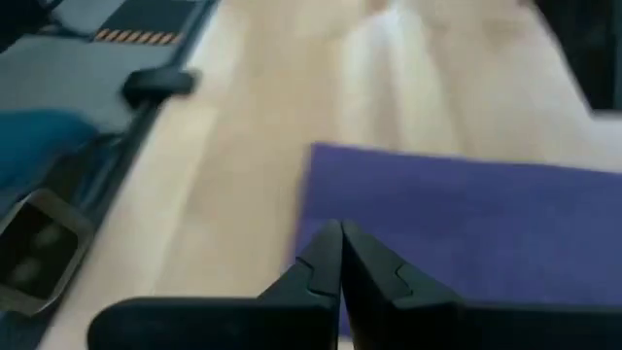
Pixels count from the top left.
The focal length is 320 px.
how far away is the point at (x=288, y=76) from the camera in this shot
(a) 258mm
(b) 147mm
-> a
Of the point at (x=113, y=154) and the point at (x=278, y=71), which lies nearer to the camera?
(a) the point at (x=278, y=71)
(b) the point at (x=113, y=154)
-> b
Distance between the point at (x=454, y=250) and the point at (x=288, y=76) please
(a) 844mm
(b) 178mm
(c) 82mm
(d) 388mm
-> b
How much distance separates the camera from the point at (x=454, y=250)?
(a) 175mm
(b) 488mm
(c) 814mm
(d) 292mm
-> a
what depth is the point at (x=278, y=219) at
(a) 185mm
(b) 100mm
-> a
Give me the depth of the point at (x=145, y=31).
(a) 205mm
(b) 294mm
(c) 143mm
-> b
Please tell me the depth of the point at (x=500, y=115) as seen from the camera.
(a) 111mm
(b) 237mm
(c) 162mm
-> b
